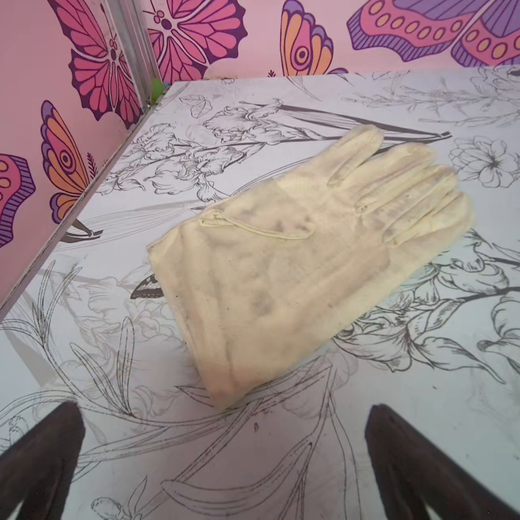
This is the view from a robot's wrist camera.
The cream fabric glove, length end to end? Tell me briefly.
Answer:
Maybe 22.8 centimetres.
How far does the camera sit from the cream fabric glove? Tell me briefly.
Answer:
The cream fabric glove sits about 20.0 centimetres away.
